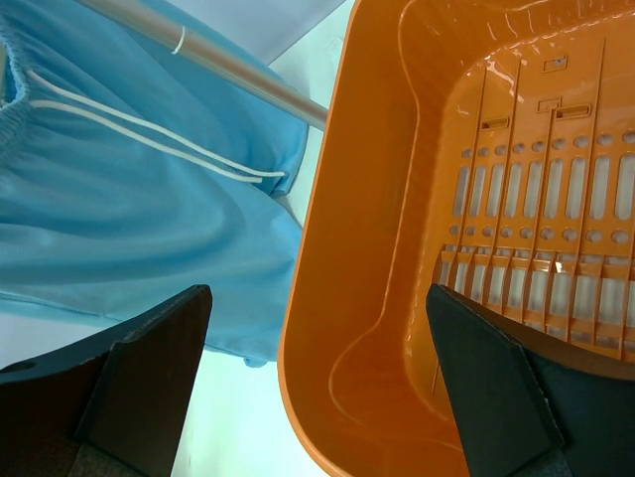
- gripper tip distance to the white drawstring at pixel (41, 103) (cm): 36.1
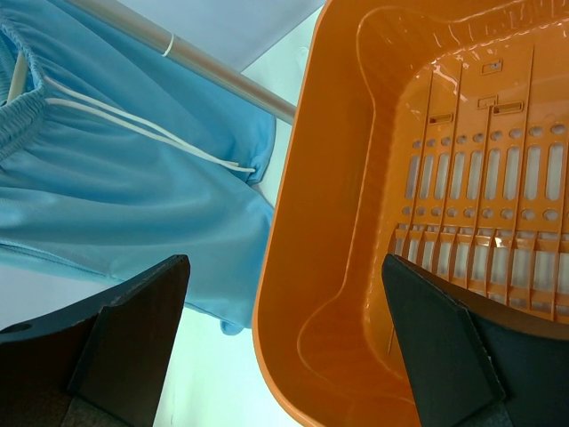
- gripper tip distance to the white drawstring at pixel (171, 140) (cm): 38.1
